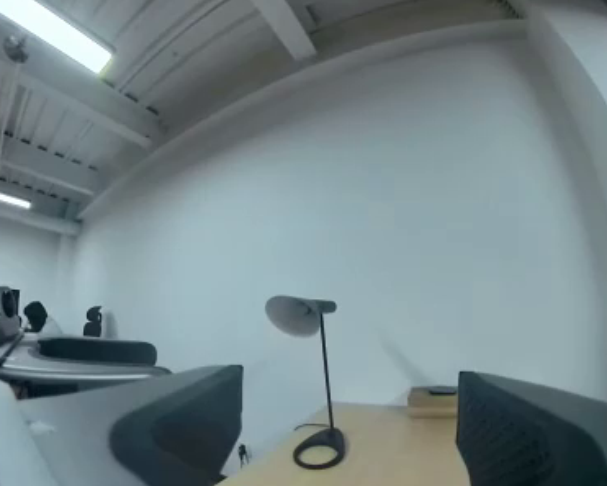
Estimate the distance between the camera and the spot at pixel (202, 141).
193.2 centimeters from the camera.
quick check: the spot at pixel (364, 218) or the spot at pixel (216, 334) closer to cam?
The closer one is the spot at pixel (364, 218).
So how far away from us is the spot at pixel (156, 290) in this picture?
Maybe 185.9 centimeters.
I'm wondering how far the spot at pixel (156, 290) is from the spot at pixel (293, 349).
Somewhere around 134.0 centimeters.
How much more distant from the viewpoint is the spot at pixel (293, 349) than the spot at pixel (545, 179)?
That's about 42.9 centimeters.
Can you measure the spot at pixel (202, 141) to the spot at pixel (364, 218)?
156.4 centimeters or so.
